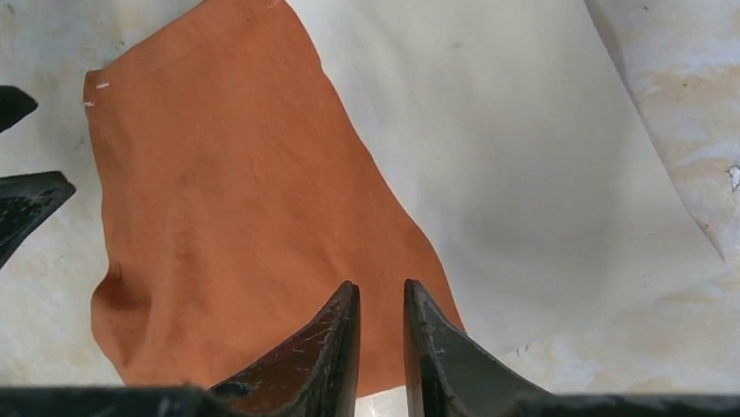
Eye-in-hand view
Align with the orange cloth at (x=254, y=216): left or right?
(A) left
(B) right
A
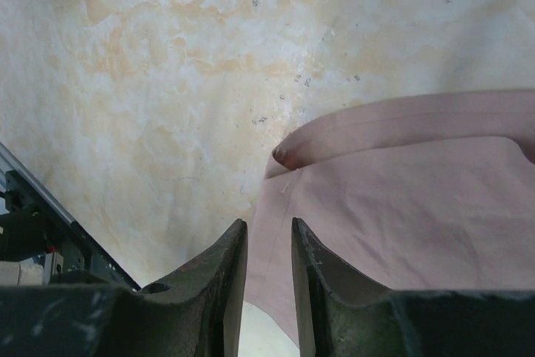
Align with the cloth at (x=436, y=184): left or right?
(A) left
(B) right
B
